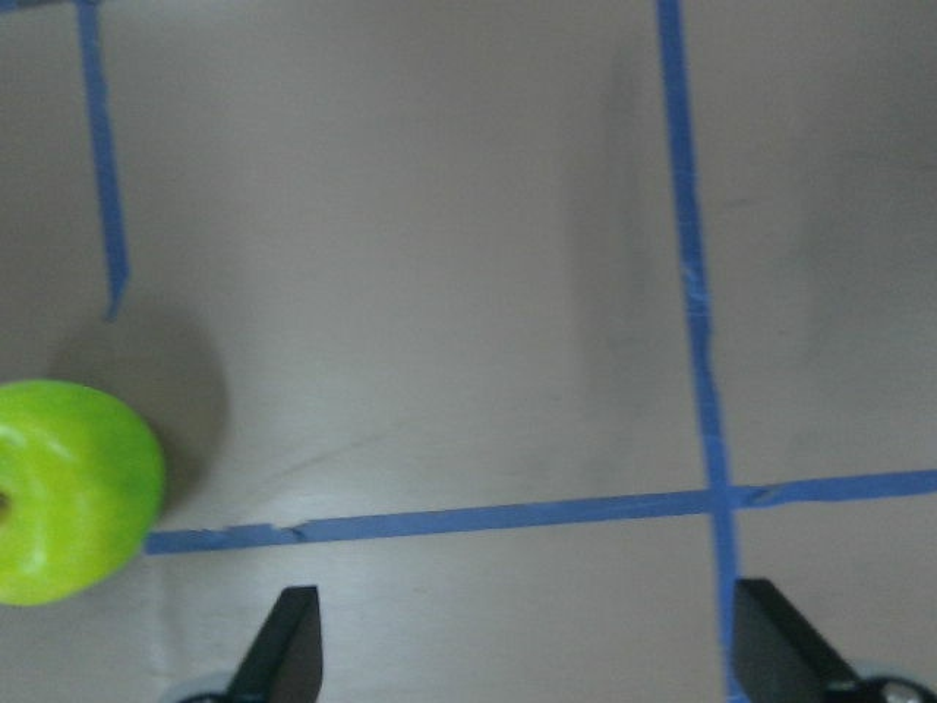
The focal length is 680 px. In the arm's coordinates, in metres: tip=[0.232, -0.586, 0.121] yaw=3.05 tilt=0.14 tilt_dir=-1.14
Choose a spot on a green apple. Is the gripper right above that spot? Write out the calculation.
Green apple: pixel (82, 475)
Where the gripper would land: (522, 492)
Offset right in the image: about -0.154 m
Offset up in the image: about 0.018 m
Image right, in the arm's axes = (cos(yaw), sin(yaw)) = (cos(3.05), sin(3.05)) = (-0.996, 0.091)
Image up, in the arm's axes = (-sin(yaw), cos(yaw)) = (-0.091, -0.996)
Move = offset right * image right + offset up * image up = -0.154 * (-0.996, 0.091) + 0.018 * (-0.091, -0.996) = (0.152, -0.032) m
Goal = tip + move = (0.232, -0.586) + (0.152, -0.032) = (0.384, -0.618) m
Length of the move = sqrt(0.152^2 + (-0.032)^2) = 0.155 m
Lined up (within 0.02 m)? 0.155 >= 0.02, so no
